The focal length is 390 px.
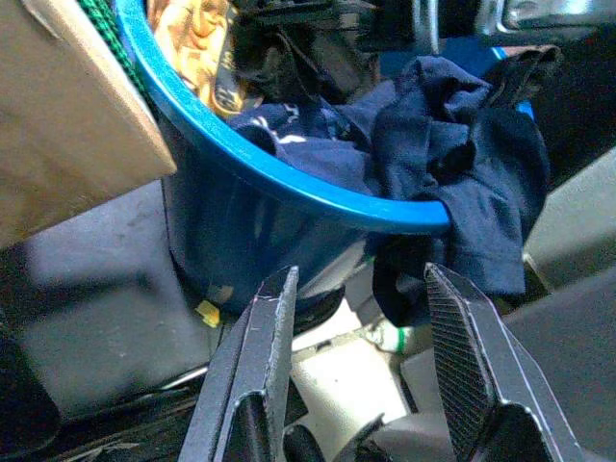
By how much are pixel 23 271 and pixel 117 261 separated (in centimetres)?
8.4

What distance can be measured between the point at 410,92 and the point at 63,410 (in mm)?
397

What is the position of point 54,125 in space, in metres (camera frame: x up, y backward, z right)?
(0.039, -0.146, -0.099)

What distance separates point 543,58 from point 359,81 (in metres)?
0.17

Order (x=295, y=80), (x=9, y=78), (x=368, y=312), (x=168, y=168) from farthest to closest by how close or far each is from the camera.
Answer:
(x=368, y=312)
(x=295, y=80)
(x=168, y=168)
(x=9, y=78)

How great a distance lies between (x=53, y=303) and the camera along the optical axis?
1.219ft

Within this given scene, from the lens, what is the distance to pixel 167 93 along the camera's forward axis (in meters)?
0.20

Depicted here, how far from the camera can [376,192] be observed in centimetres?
25.9

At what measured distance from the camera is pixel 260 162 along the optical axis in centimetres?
19.4

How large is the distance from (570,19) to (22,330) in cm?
46.8

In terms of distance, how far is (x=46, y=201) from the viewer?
0.18 m

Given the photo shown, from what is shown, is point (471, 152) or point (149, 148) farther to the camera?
point (471, 152)

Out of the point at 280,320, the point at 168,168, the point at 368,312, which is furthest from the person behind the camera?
the point at 368,312

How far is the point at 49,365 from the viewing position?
34.7 cm

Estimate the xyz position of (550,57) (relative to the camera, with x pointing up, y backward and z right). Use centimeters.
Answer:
(12.6, -28.5, 17.3)

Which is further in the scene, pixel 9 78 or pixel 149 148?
pixel 149 148

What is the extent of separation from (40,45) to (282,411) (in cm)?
12.8

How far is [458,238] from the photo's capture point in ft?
0.73

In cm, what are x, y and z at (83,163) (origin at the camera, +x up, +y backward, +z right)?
(2.9, -17.0, -10.2)

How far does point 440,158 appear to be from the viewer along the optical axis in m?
0.25

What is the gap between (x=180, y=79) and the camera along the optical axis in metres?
0.20

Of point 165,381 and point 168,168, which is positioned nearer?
point 168,168
